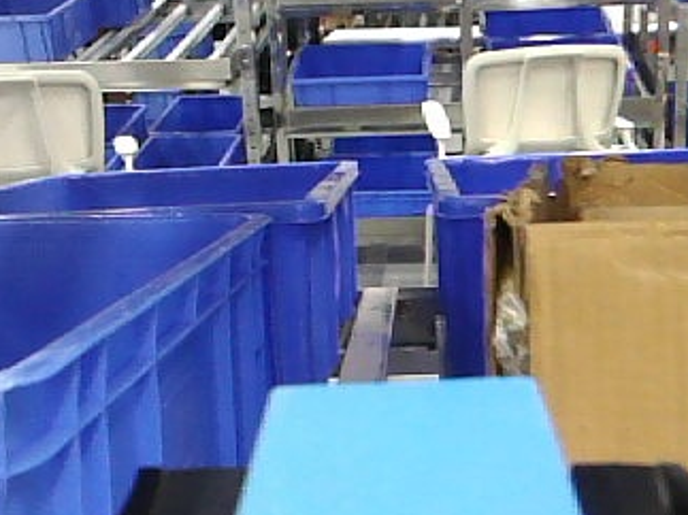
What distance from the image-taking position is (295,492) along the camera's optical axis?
0.09 meters

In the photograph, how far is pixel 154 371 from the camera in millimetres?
444

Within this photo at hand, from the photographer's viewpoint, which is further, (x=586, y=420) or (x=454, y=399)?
(x=586, y=420)

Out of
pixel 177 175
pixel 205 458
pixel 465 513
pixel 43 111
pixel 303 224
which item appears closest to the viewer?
pixel 465 513

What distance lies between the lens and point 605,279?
1.335ft

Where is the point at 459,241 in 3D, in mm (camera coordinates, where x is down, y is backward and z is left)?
(-11, -752, -83)

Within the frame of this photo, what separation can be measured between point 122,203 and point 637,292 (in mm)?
842

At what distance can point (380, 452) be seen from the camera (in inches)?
3.87

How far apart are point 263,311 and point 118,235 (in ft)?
0.37

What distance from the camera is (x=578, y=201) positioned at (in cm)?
69.9

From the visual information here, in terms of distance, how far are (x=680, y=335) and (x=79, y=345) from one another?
225 millimetres

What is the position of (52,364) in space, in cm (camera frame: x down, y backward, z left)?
(3.4, -33.0, 9.0)

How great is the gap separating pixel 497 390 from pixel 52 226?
2.142ft

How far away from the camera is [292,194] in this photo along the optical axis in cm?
114.4

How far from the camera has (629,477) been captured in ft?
0.35

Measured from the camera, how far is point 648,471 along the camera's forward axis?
0.11 m

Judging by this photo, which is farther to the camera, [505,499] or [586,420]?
[586,420]

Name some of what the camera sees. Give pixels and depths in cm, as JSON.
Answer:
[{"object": "light blue plastic block", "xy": [410, 505], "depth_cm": 9.0}]
